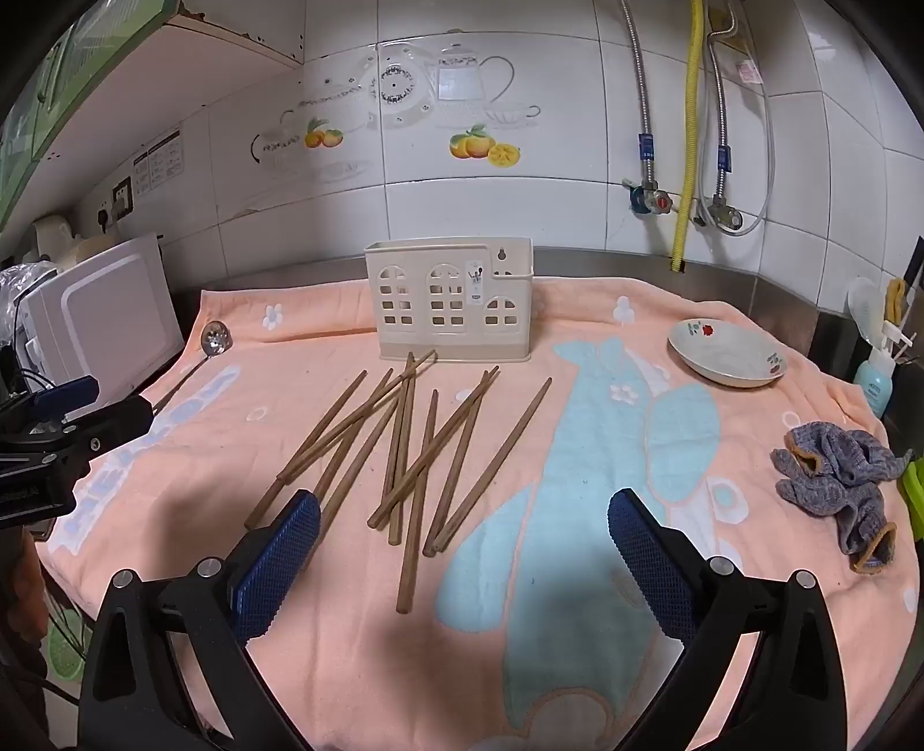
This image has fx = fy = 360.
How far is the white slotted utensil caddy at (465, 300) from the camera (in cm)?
42.3
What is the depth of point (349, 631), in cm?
16.4
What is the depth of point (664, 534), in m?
0.075
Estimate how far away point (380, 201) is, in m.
0.469
